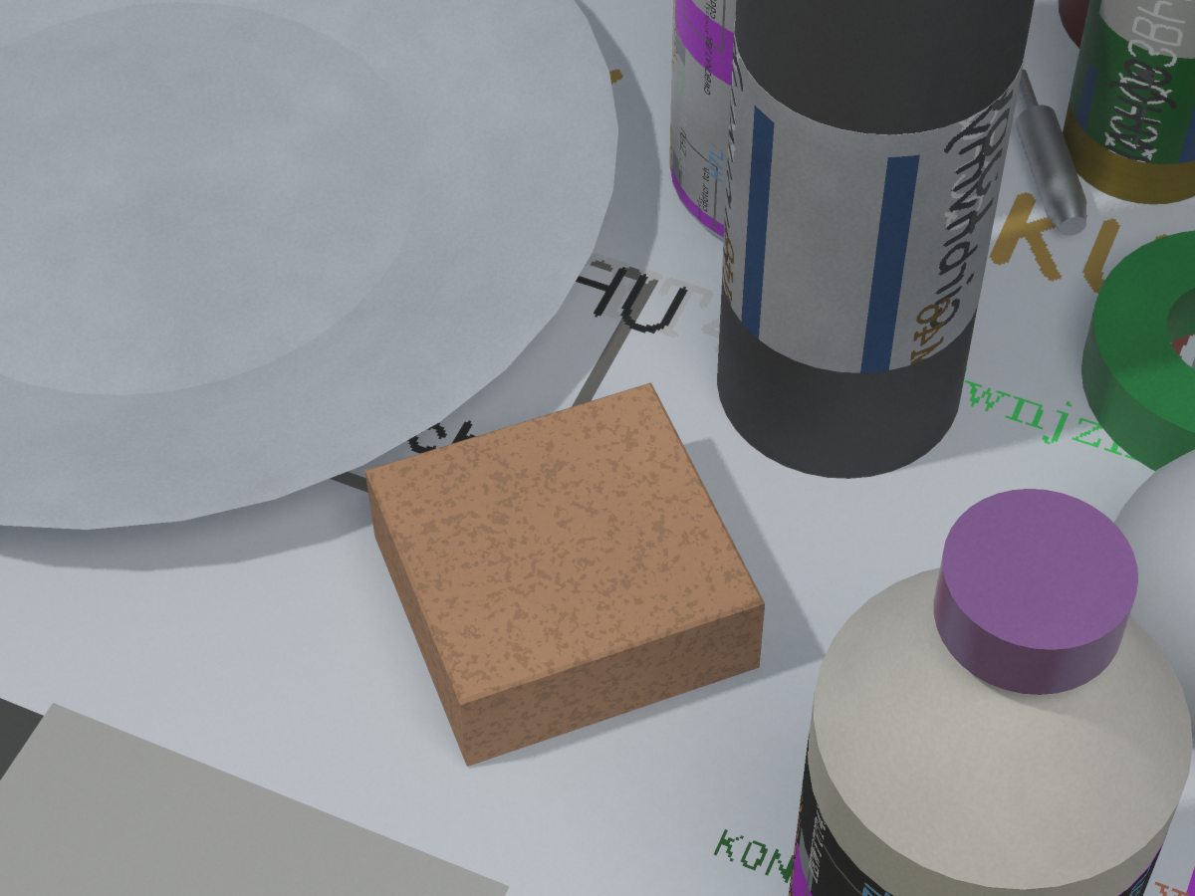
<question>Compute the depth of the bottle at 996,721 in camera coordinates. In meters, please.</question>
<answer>About 0.366 metres.</answer>
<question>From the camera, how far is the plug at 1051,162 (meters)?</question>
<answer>About 0.602 metres.</answer>
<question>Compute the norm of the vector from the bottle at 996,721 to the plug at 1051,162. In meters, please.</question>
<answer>About 0.269 metres.</answer>
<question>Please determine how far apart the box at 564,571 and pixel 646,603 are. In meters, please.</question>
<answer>About 0.020 metres.</answer>
